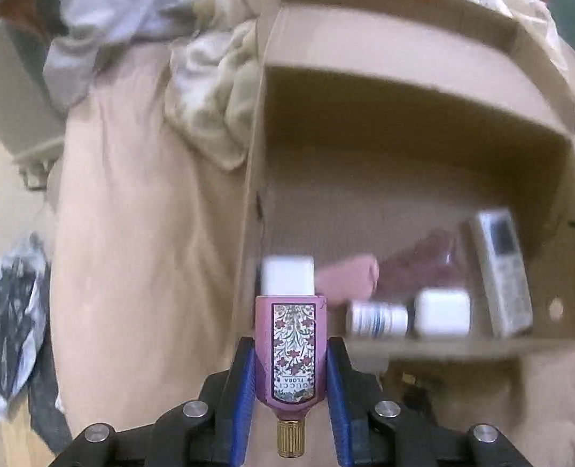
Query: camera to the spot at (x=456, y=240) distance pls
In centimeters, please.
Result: 28.7 centimeters
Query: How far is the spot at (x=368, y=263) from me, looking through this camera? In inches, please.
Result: 10.0 inches
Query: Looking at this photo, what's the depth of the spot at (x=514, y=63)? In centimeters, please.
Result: 27.9 centimeters
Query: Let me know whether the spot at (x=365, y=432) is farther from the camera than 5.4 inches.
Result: no
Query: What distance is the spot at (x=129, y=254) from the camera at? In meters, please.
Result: 0.273 meters
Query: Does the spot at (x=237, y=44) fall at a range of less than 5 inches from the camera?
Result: no
